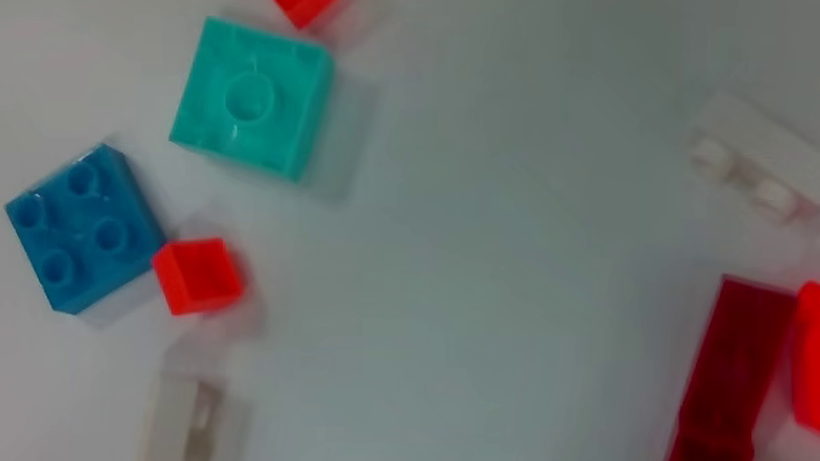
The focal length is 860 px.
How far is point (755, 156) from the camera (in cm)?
18.3
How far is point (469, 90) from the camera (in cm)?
20.9
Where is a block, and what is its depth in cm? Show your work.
Position in the image: (89, 233)
Edge pixels: (32, 264), (142, 196)
Apparent size = √((142 - 32)² + (264 - 196)²) = 129 px
True size ≈ 3.2 cm
Distance from the camera = focal length × true size / apparent size = 860 × 3.2 / 129 = 21.3 cm
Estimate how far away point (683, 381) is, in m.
0.195
